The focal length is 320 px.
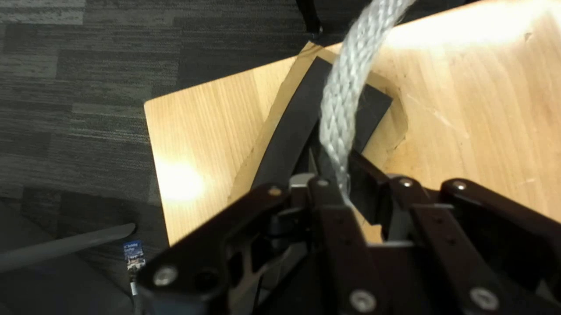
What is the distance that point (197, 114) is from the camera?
1.152 feet

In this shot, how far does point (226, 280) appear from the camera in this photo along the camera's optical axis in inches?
3.35

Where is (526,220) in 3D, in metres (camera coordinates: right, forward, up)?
(0.078, 0.102, -0.020)

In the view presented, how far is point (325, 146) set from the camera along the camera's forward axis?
0.16 metres

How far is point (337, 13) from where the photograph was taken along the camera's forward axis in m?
1.22

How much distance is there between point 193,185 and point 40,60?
1.80 metres

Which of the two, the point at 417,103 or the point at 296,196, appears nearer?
the point at 296,196

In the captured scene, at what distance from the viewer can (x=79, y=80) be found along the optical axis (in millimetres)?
1561

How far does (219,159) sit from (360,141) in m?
0.17

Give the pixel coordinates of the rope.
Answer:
(343, 96)

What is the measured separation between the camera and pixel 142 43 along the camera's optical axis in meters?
1.49

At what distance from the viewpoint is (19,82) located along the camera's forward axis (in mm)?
1660

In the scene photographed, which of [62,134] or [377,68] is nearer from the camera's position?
[377,68]

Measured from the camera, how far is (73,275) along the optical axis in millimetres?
1303

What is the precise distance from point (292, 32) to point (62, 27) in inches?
47.81

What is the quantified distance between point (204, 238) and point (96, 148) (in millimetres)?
1630

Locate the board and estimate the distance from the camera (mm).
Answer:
[294,127], 235 mm

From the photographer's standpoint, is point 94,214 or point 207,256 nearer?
point 207,256

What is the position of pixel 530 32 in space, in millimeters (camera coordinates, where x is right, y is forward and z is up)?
(219, 283, 112)
